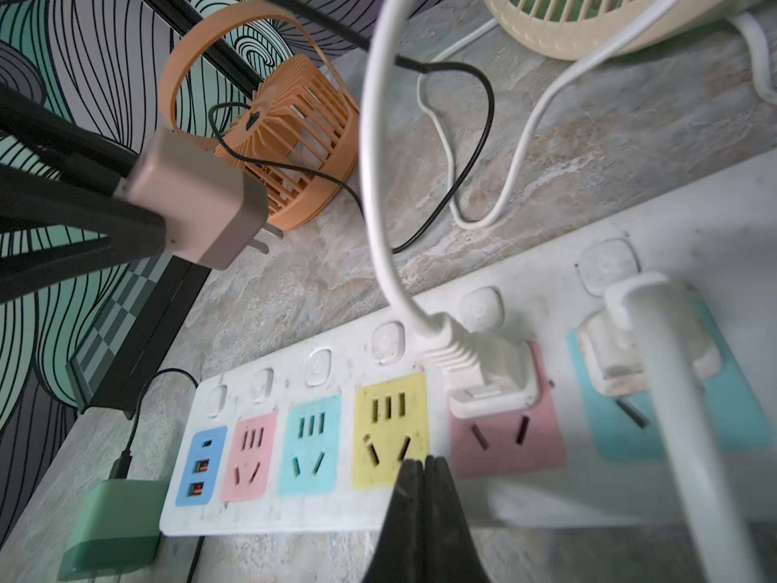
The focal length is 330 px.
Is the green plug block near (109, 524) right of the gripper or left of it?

Left

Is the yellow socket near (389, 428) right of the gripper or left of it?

Left

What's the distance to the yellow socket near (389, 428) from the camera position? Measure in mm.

124 mm

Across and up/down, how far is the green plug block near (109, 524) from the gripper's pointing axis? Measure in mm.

196 mm to the left, 129 mm down

